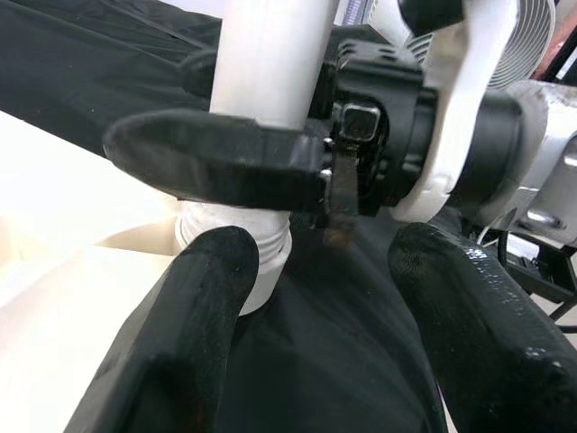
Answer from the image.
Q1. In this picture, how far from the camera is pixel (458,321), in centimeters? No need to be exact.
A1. Approximately 7 centimeters

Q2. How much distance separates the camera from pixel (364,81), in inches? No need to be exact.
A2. Approximately 4 inches

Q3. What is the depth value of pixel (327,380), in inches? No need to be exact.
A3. Approximately 6 inches

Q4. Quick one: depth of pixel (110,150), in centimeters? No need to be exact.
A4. Approximately 11 centimeters

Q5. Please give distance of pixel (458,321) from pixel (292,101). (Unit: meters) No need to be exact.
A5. Approximately 0.09 meters

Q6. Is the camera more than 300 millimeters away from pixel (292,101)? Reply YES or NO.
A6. NO

